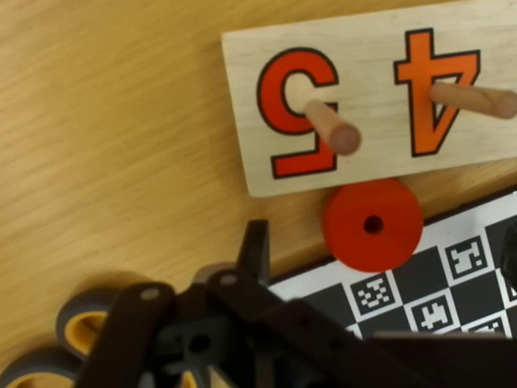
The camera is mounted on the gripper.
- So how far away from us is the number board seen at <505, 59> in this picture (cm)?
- 14.1 centimetres.
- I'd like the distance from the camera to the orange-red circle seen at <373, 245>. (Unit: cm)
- 15.8 centimetres.
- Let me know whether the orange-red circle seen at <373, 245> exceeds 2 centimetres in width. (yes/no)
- Yes.
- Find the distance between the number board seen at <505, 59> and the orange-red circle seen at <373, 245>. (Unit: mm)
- 76 millimetres.
